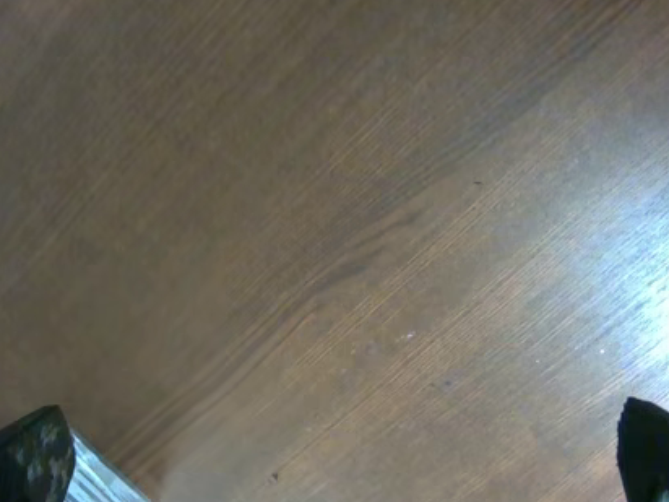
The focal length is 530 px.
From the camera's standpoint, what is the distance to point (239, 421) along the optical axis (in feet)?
1.336

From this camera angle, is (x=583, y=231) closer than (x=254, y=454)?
Yes

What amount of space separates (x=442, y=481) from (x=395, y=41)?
1.057 feet

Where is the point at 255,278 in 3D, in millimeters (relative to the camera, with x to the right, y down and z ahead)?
(-58, 20, 387)

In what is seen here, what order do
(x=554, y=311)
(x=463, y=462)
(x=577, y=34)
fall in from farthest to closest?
(x=463, y=462)
(x=554, y=311)
(x=577, y=34)

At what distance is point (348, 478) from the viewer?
1.338ft

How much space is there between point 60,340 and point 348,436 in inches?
9.27

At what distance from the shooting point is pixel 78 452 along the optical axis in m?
0.089

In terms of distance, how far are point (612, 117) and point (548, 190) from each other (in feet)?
0.204

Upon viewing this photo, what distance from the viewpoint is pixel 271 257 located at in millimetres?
383

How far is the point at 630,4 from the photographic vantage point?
336 mm

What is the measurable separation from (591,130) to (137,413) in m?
0.392

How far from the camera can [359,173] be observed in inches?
14.48

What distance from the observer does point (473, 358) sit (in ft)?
1.259

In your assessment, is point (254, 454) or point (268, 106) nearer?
point (268, 106)

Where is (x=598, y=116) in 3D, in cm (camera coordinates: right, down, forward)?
(17.5, -8.9, 34.9)

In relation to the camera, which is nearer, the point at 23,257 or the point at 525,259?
the point at 525,259

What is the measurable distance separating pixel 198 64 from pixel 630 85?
11.43 inches

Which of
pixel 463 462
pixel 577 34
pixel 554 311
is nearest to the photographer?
pixel 577 34

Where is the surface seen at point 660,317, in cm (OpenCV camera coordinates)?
(22.6, 4.6, 36.8)

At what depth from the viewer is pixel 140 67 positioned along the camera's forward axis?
36.8 centimetres

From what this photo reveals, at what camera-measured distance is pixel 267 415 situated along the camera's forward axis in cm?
40.4

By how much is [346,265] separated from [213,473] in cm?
19.9
